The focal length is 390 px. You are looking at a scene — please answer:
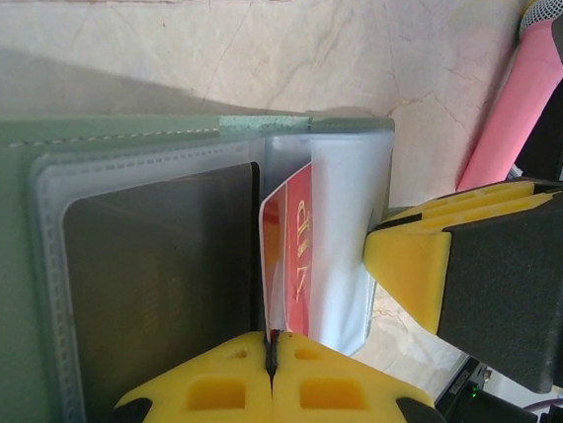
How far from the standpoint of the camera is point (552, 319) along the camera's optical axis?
11.2 centimetres

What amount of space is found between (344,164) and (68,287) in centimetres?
8.9

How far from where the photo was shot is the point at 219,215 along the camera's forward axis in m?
0.099

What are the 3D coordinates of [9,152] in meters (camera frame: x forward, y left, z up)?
(0.060, 0.043, 0.009)

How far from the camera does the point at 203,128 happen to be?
0.091 meters

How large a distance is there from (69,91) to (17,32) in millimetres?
12

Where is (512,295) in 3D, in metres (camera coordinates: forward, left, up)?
(0.116, -0.068, -0.025)

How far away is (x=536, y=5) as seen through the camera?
271mm

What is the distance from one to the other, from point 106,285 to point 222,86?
55 millimetres

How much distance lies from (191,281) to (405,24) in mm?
137

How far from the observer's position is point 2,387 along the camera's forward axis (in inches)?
2.48

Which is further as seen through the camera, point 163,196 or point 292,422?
point 163,196

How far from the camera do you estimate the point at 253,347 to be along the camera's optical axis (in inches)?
3.19

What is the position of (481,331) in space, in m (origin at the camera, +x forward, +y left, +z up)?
(0.121, -0.062, -0.037)

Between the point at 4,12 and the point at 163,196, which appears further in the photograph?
the point at 163,196

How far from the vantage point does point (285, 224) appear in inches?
3.93

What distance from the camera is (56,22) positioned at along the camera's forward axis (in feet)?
0.218

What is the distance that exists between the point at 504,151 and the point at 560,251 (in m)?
0.163

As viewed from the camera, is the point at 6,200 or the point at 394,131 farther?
the point at 394,131

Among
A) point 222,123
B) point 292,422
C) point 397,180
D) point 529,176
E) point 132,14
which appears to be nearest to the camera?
point 292,422

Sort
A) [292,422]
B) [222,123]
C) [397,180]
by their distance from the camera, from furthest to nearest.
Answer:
[397,180] → [222,123] → [292,422]

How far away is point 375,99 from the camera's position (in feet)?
0.509
